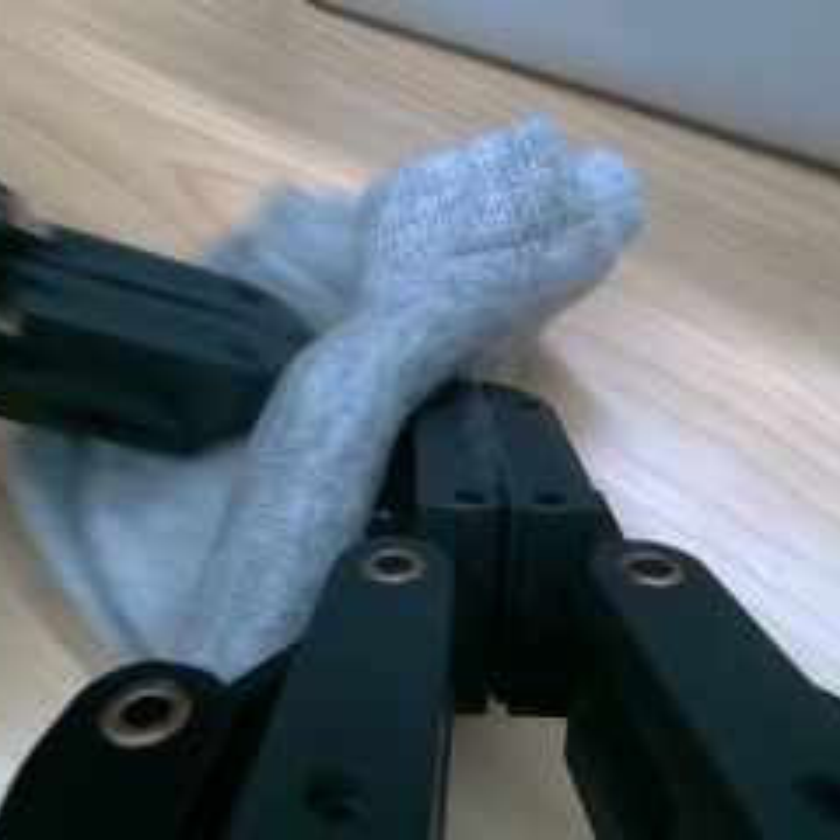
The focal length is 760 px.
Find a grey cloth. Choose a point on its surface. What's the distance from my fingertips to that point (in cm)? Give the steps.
Where the fingertips would meet: at (471, 463), depth ≈ 11.2 cm
Grey cloth: at (432, 271), depth ≈ 8.5 cm
Ahead = object depth - fingertip depth = 8.5 - 11.2 = -2.7 cm
Right of the fingertips ≈ -0.7 cm
Down from the fingertips ≈ -2.3 cm
Total distance = √(ahead² + right² + down²) = √((-2.7)² + (-0.7)² + (-2.3)²) = 3.6 cm
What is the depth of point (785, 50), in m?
0.137
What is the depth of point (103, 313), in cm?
9.8
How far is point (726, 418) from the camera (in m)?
0.127
